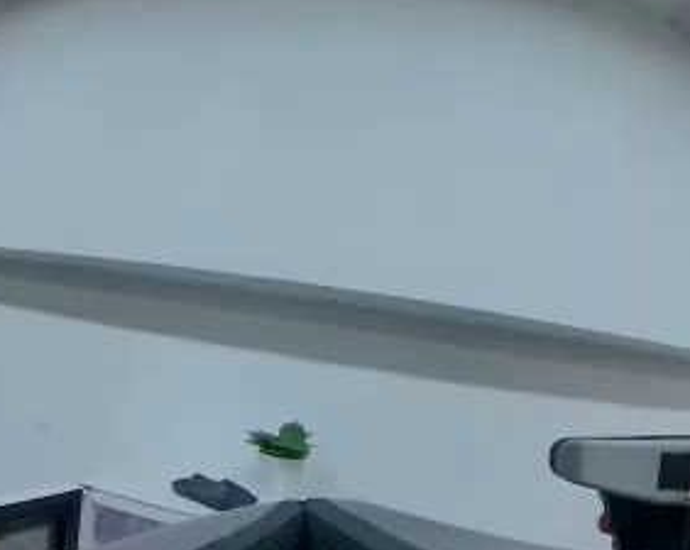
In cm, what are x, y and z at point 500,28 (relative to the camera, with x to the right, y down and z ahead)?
(53.3, -84.0, 112.8)

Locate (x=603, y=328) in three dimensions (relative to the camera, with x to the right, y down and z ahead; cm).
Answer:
(64.6, 11.8, 83.5)

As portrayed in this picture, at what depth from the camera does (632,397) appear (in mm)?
937

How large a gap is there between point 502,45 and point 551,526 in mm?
1444

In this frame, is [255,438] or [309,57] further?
[309,57]

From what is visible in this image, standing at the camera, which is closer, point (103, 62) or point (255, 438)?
point (255, 438)

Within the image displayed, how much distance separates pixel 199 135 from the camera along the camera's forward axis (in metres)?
0.963

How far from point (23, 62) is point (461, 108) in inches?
66.06

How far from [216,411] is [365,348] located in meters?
0.425

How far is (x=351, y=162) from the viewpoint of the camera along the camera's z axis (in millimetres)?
937

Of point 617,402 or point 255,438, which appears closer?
point 255,438

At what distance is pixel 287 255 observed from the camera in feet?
2.793

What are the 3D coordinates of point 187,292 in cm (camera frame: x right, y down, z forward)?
(-43.9, 4.2, 97.3)

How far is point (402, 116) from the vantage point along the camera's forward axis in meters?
0.989

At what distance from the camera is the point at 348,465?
848mm

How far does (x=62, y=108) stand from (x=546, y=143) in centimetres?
152.1

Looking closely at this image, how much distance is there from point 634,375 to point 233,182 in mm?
1273

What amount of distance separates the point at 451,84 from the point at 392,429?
3.200 ft

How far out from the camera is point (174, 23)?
3.712 ft

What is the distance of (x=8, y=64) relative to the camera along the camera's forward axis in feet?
3.652

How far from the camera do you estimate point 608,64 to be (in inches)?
44.09
